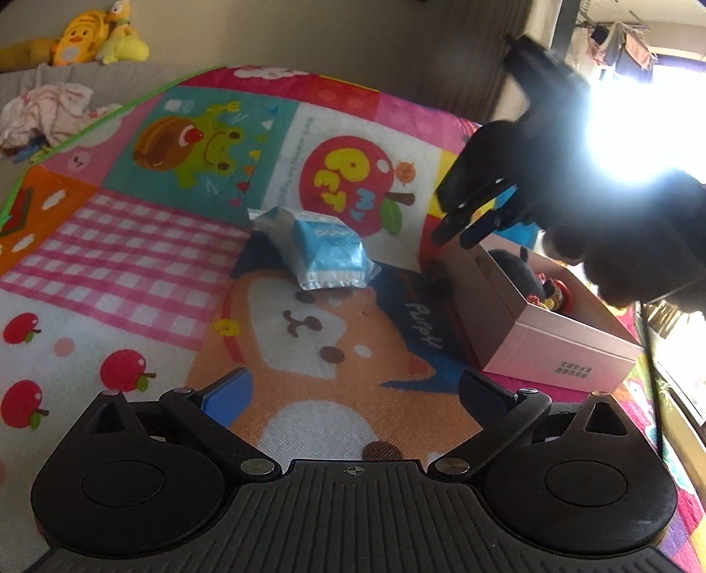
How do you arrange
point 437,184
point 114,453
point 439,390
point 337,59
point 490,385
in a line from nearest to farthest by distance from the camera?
point 114,453 < point 490,385 < point 439,390 < point 437,184 < point 337,59

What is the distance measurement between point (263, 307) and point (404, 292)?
5.91 inches

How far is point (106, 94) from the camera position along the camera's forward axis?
0.686 metres

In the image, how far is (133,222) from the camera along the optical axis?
268 mm

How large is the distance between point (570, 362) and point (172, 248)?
36.5 cm

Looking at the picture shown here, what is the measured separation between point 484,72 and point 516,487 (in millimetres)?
881

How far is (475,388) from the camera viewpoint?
11.8 cm

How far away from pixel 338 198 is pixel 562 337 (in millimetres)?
285

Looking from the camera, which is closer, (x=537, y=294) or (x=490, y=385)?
(x=490, y=385)

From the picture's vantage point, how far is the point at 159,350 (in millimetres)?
163

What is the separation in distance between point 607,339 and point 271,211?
0.336 meters

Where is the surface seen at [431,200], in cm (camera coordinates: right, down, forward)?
(10.2, -11.8, 41.0)

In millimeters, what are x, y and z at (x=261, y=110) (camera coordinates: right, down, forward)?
(-116, -229, 363)

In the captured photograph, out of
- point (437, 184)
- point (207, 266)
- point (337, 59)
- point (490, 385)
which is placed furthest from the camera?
point (337, 59)

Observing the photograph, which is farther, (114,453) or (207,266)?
(207,266)

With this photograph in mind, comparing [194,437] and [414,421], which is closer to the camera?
[194,437]

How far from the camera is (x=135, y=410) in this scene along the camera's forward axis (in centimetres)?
7.9

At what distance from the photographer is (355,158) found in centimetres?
38.4

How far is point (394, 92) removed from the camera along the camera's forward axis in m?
1.073

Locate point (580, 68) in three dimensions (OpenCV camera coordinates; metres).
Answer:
(1.567, -1.540, 1.460)

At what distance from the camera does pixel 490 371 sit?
0.246 metres

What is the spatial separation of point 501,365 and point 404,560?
234 mm

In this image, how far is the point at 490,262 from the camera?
28.4 centimetres
